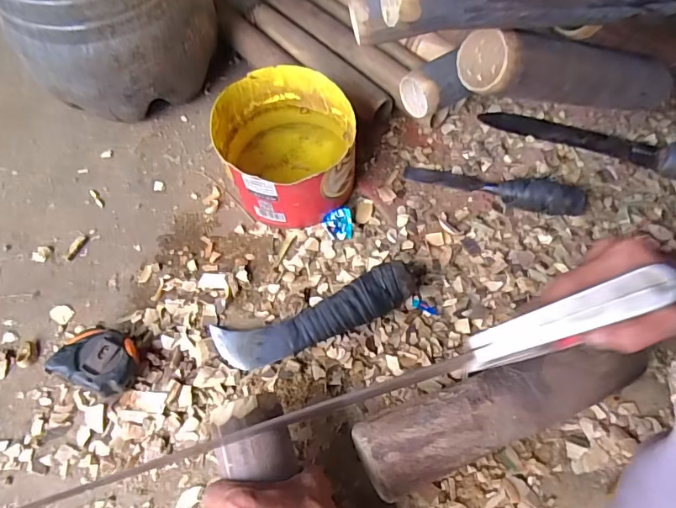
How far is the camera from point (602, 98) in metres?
0.44

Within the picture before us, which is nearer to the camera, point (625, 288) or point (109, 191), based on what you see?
point (625, 288)

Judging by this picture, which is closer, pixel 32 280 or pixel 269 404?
pixel 269 404

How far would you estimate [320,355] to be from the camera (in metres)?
0.47

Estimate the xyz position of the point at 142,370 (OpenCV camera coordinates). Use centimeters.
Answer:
(-19.0, 11.3, 46.0)

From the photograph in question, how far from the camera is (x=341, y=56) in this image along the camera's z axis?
2.003ft

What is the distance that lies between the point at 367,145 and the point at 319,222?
121mm

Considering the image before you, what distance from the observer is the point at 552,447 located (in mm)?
427

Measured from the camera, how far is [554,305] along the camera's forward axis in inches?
11.20

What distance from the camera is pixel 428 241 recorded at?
0.52 metres

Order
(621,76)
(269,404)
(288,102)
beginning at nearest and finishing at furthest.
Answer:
(269,404)
(621,76)
(288,102)

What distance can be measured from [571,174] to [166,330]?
49.4 cm

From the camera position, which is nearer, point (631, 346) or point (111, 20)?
point (631, 346)

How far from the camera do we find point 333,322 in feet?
1.50

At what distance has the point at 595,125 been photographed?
1.926ft

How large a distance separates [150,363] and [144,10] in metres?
0.36

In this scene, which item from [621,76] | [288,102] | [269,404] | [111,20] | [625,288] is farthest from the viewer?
[288,102]

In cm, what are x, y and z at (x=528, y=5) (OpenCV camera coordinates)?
(13.3, -17.3, 32.9)

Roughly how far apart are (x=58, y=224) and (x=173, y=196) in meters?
0.13

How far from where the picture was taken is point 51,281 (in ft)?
1.67

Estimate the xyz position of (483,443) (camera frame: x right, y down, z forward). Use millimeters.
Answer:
(117, 151, 377)

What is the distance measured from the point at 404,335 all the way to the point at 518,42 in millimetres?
276

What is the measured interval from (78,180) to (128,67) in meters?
0.15
